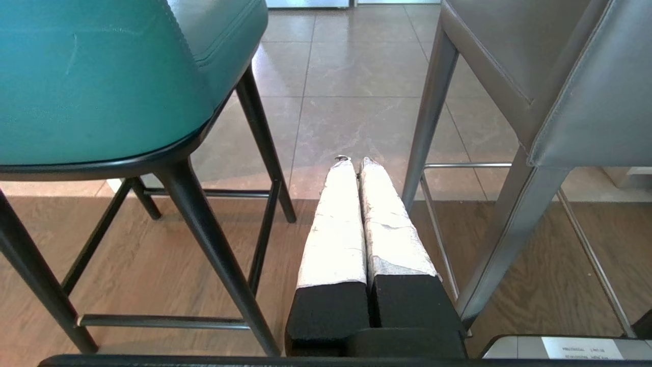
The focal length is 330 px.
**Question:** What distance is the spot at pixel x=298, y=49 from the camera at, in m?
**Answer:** Approximately 1.780 m.

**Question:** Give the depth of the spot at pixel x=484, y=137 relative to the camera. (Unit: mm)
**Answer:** Approximately 1215 mm.

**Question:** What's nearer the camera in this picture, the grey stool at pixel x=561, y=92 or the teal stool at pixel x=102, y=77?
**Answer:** The teal stool.

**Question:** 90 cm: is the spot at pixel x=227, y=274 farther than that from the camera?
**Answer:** No.

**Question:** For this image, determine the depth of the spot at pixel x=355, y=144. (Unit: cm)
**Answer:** Approximately 120.3 cm.

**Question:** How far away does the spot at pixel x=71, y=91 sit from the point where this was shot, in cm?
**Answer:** Approximately 24.0 cm.

